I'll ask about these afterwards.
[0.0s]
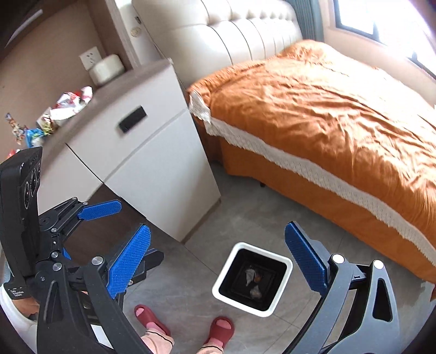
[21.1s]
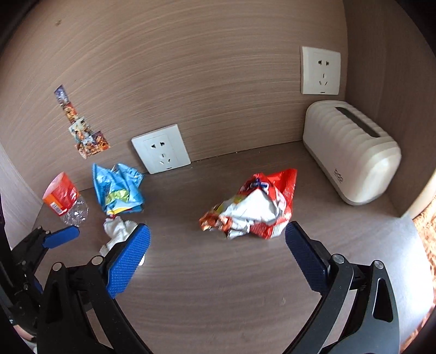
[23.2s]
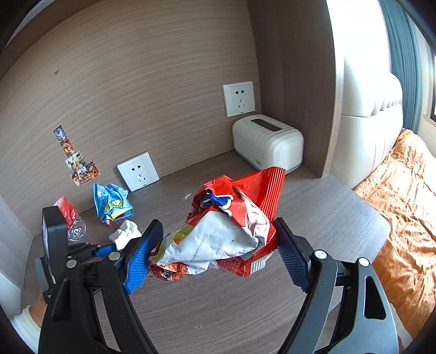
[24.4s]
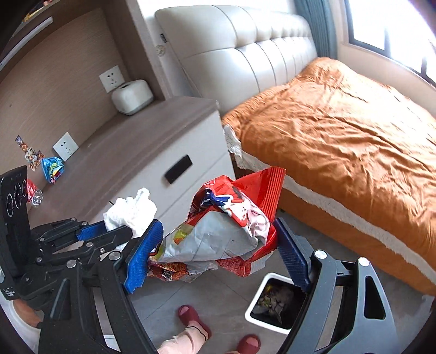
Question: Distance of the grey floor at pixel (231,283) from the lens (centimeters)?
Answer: 77.8 cm.

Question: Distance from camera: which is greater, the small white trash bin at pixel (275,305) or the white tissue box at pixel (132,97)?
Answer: The small white trash bin.

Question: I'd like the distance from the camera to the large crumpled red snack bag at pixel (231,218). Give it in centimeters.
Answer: 8.9 cm.

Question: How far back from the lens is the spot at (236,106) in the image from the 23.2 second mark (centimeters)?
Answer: 39.7 cm.

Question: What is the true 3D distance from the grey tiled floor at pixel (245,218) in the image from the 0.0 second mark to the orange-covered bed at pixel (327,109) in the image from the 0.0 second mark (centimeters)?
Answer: 67.1 cm.

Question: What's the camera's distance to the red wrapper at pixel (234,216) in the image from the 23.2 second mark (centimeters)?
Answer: 9.1 cm.

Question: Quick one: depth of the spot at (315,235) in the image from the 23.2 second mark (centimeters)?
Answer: 23.0 cm.

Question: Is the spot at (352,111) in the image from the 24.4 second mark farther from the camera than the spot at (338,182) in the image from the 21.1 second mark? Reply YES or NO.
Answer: YES.

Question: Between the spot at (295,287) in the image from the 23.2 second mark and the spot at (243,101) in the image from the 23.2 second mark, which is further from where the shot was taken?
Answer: The spot at (243,101) in the image from the 23.2 second mark.

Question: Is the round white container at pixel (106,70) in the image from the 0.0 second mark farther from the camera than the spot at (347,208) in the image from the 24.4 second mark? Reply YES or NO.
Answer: NO.

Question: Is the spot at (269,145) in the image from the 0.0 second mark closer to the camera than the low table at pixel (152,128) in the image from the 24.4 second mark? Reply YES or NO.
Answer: NO.

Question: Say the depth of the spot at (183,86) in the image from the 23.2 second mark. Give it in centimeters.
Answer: 32.5 cm.

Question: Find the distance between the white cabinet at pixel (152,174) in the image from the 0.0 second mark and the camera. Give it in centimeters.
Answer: 48.9 cm.

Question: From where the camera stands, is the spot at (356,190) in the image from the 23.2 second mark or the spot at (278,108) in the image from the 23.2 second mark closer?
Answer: The spot at (278,108) in the image from the 23.2 second mark.

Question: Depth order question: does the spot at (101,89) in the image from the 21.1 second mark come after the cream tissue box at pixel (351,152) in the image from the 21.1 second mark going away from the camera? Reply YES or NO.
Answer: YES.

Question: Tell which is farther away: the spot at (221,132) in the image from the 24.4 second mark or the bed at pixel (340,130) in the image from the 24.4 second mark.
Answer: The bed at pixel (340,130) in the image from the 24.4 second mark.

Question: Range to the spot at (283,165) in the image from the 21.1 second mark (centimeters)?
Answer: 26.6 cm.

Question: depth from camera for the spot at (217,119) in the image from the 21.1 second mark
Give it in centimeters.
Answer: 25.8 cm.

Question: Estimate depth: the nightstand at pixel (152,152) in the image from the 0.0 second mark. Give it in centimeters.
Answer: 45.4 cm.

